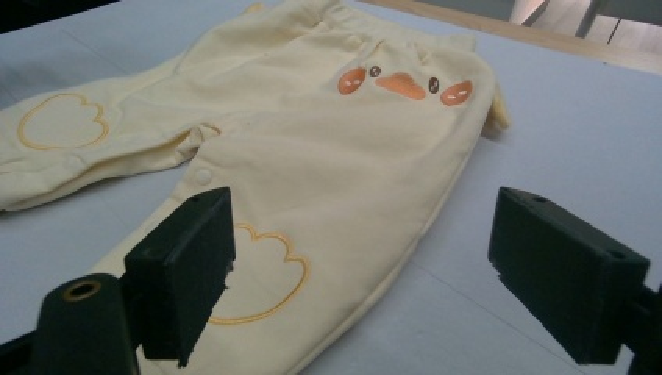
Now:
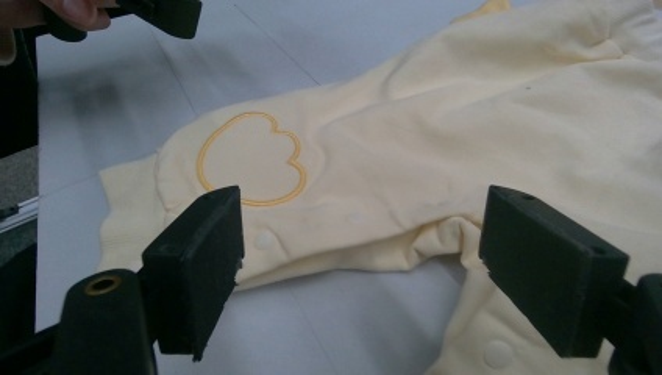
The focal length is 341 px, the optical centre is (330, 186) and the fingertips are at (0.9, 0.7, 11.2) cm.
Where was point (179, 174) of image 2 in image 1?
[3, 138]
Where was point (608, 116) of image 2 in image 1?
[315, 64]
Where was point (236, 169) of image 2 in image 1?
[52, 130]
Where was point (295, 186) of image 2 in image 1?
[101, 133]
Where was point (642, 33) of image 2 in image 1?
[337, 15]
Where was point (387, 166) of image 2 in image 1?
[165, 111]
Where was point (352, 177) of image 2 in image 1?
[139, 120]
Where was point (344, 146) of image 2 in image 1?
[136, 105]
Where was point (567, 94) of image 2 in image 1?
[291, 55]
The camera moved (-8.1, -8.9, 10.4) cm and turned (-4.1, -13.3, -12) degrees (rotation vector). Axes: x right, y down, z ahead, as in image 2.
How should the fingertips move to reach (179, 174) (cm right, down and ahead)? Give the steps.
In image 1: (3, 138)
Lens distortion: small
Without the rotation = (3, 138) rotated by (4.1, 13.3, 12) degrees = (141, 73)
Parallax in y = 73 − 174 = -101 px
Pixels from centre = 73 − 186 = -113 px
Depth = (focal length × move down − pixels from centre × move ahead) ÷ parallax = (341 × (-8.9) − (-113) × 10.4) ÷ (-101) = (-3034.9 − (-1175.2)) ÷ (-101) = -1859.7 ÷ (-101) = 18.4 cm
Right of the camera = (x − centre x) × depth ÷ focal length = (179 − 330) × 18.4 ÷ 341 = -8.1 cm
Down from the camera = (y − centre y) × depth ÷ focal length = (174 − 186) × 18.4 ÷ 341 = -0.6 cm
From the fingertips = (right, down, depth) − fingertips = (-8.1, -0.6, 18.4) − (0.9, 0.7, 11.2) = (-9.0, -1.3, 7.2) cm
Between the fingers? no
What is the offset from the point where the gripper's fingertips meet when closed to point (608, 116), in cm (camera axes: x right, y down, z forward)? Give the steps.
In image 1: (315, 64)
Lens distortion: small
Without the rotation = (315, 64) rotated by (4.1, 13.3, 12) degrees = (425, 40)
Parallax in x = 425 − 608 = -183 px
Pixels from centre = 425 − 330 = 95 px
Depth = (focal length × move right − pixels from centre × move ahead) ÷ parallax = (341 × (-8.1) − 95 × 10.4) ÷ (-183) = (-2762.1 − 988) ÷ (-183) = -3750.1 ÷ (-183) = 20.5 cm
Right of the camera ≈ 16.9 cm
Down from the camera ≈ -4.3 cm
From the fingertips = (right, down, depth) − fingertips = (16.9, -4.3, 20.5) − (0.9, 0.7, 11.2) = (16.0, -5.0, 9.3) cm
Between the fingers? no
